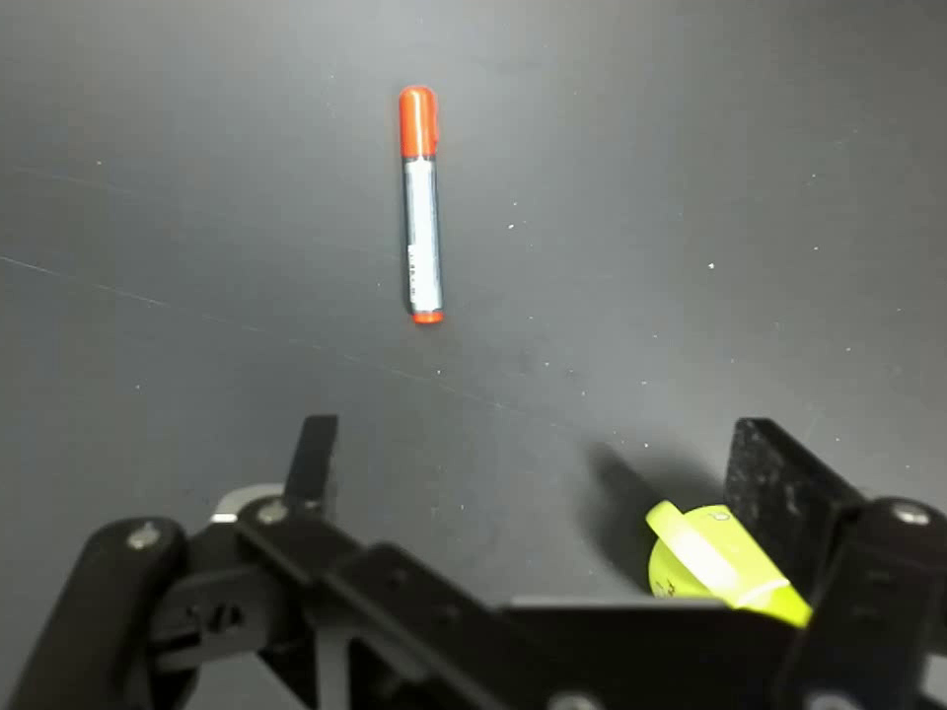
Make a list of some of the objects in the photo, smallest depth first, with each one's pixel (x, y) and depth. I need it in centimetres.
- yellow-green plastic object: [705, 551], 38.0 cm
- red marker pen: [417, 105], 40.0 cm

